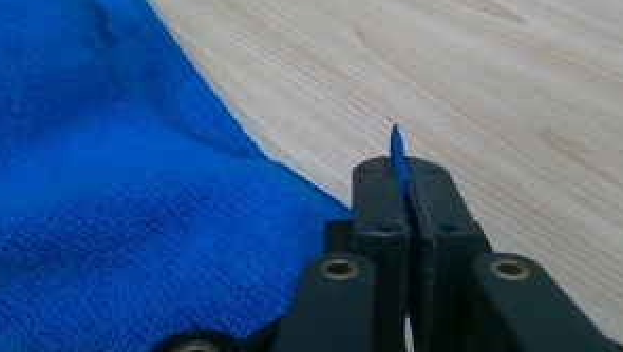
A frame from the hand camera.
Checking: how far is pixel (402, 24) from my camera right now?
(a) 3.1 inches
(b) 8.1 inches
(c) 13.1 inches
(d) 5.0 inches
Answer: b
Which of pixel (138, 66) and pixel (322, 178) is the camera farther from?
(a) pixel (138, 66)
(b) pixel (322, 178)
Answer: a
Any idea how far pixel (427, 186) is from pixel (322, 178)?
(a) 10.4 inches
(b) 3.1 inches
(c) 1.7 inches
(d) 5.6 inches
Answer: b
Which is the far one, pixel (279, 253) or pixel (427, 186)?
(a) pixel (427, 186)
(b) pixel (279, 253)
Answer: b
If you measured straight from pixel (279, 253) to pixel (229, 262) with a ruler, what would you get?
Answer: 0.6 inches
How much distance separates the camera from pixel (229, 262)?
(a) 2.9 inches
(b) 5.0 inches
Answer: b
What's the range from the camera to pixel (480, 308)?
(a) 2.5 inches
(b) 9.4 inches
(c) 4.9 inches
Answer: a
